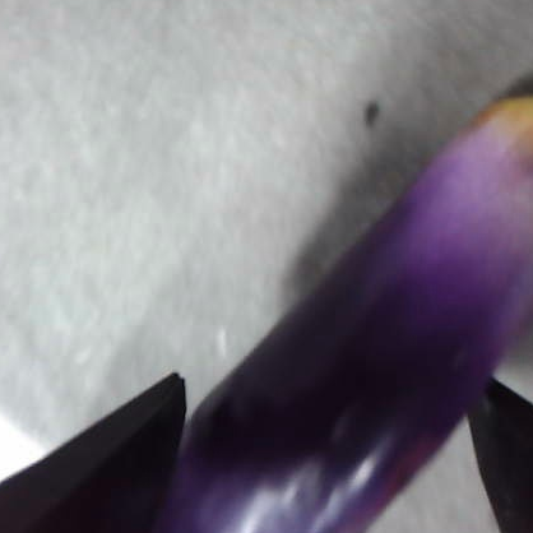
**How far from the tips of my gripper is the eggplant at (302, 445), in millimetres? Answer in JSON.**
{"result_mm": 31}

